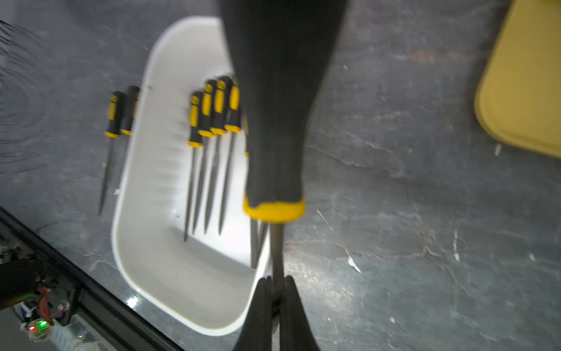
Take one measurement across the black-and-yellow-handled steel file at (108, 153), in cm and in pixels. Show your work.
Physical size ≈ 17.6 cm
Edge pixels: (100, 214), (118, 91)
Apparent size = √((118 - 100)² + (214 - 91)²) = 124 px
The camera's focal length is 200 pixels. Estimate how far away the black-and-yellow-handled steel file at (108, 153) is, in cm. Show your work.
Depth = focal length × physical size / apparent size = 200 × 17.6 / 124 = 28.4 cm
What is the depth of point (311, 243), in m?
0.21
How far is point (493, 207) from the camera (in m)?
0.16
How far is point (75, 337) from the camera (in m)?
0.31
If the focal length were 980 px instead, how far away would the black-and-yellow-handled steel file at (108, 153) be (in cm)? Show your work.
Depth = focal length × physical size / apparent size = 980 × 17.6 / 124 = 139.1 cm
